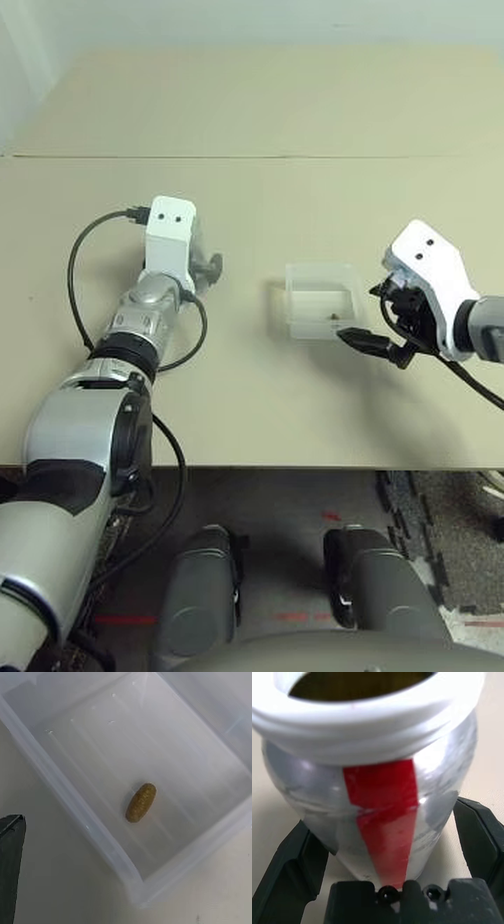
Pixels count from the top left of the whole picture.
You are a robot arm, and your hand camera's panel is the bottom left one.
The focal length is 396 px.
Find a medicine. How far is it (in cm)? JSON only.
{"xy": [141, 801], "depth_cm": 18.2}
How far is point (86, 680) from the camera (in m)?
0.206
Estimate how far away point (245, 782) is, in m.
0.199
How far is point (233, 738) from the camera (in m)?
0.204
